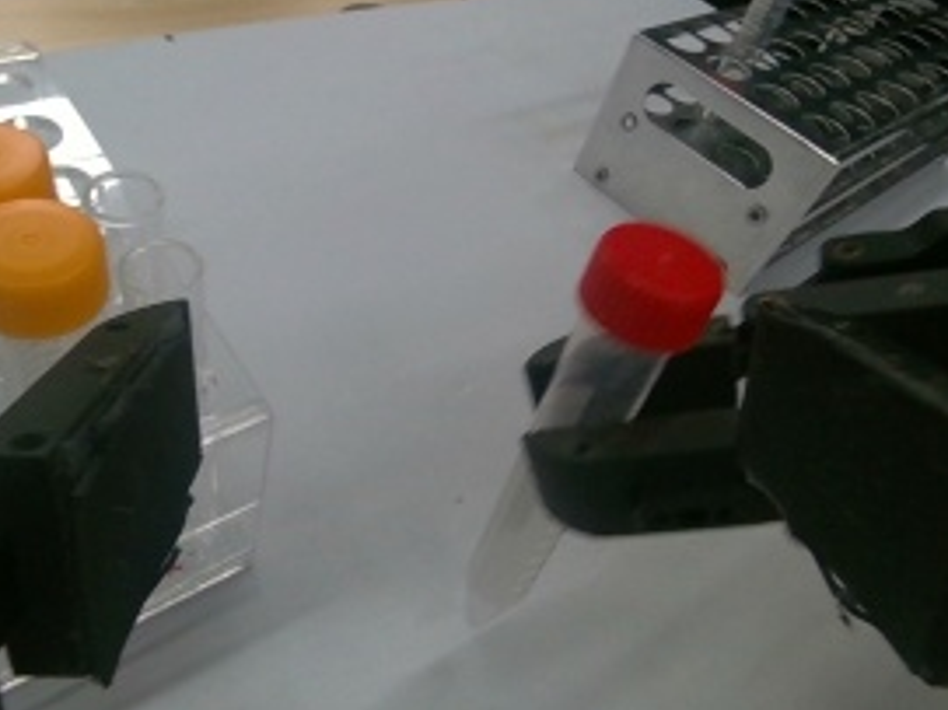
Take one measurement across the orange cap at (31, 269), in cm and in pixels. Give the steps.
True size ≈ 2.1 cm
Edges: (31, 201), (31, 337)
Size in pixels = 337 − 201 = 136 px
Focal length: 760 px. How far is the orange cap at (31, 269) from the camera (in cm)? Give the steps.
Depth = focal length × true size ÷ size in pixels = 760 × 2.1 ÷ 136 = 11.7 cm
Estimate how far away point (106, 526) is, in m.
0.069
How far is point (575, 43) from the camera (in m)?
0.474
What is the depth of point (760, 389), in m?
0.094
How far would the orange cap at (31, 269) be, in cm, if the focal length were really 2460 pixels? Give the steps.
Depth = focal length × true size ÷ size in pixels = 2460 × 2.1 ÷ 136 = 38.0 cm
